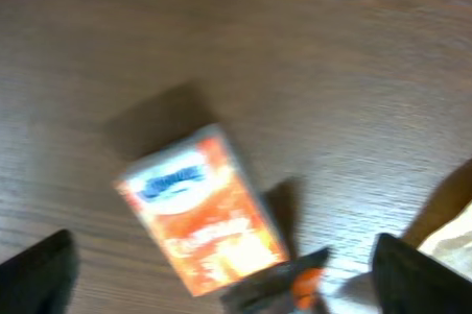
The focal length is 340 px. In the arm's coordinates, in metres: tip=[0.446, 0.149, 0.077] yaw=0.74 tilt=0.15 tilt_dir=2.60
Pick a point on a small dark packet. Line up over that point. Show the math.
Small dark packet: at (276, 291)
Where the gripper would land: (229, 170)
Gap right in the picture: about 0.028 m
Gap up in the picture: about -0.092 m
Picture right, in the arm's axes = (cos(yaw), sin(yaw)) = (cos(0.74), sin(0.74)) = (0.738, 0.674)
Picture up, in the arm's axes = (-sin(yaw), cos(yaw)) = (-0.674, 0.738)
Move = gap right * picture right + gap up * picture up = 0.028 * (0.738, 0.674) + (-0.092) * (-0.674, 0.738) = (0.083, -0.049) m
Goal = tip + move = (0.446, 0.149) + (0.083, -0.049) = (0.529, 0.100) m
Distance to move = sqrt(0.083^2 + (-0.049)^2) = 0.096 m
Lined up before the move (within 0.02 m)? 0.096 >= 0.02, so no
